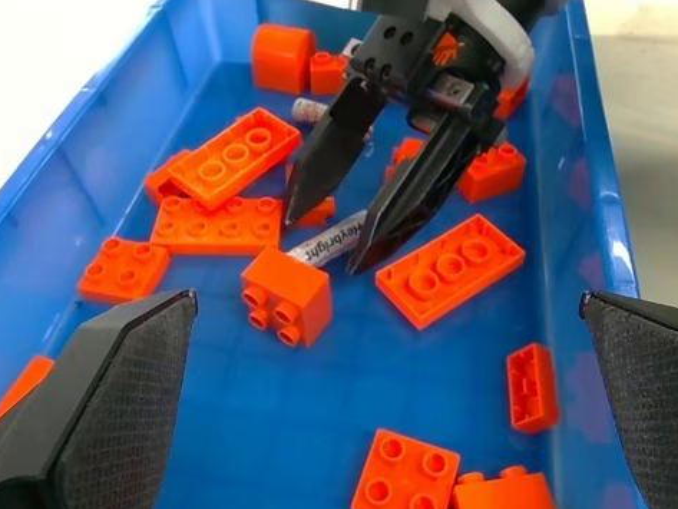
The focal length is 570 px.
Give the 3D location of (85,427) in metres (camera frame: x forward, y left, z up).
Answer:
(0.061, 0.028, -0.019)

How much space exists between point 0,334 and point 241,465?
0.332 feet

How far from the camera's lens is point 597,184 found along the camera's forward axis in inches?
8.28

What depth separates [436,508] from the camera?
0.175 m

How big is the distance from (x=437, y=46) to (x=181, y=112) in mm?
168

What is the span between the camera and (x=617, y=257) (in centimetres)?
18.7

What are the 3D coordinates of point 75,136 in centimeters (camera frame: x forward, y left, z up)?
(23.9, 11.3, 5.0)

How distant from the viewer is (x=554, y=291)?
23.0cm

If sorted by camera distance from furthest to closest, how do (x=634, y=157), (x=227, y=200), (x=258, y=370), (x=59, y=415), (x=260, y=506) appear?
(x=634, y=157) > (x=227, y=200) > (x=258, y=370) > (x=260, y=506) > (x=59, y=415)

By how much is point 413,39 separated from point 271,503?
0.180m

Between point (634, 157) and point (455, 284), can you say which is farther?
point (634, 157)

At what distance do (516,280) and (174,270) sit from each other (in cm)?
15.2

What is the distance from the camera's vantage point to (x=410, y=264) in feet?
0.793

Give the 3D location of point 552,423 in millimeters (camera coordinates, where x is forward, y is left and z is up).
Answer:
(196, -75, -60)

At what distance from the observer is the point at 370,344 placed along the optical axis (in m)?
0.228

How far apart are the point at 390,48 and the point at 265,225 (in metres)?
0.095

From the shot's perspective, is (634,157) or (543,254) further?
(634,157)

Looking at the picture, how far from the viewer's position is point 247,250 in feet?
0.845

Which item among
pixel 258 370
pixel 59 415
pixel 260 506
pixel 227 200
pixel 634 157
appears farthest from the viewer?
pixel 634 157

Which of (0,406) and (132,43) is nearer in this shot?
(0,406)

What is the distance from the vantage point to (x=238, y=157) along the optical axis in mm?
279

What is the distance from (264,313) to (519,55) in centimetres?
14.0

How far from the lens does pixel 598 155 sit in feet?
0.726
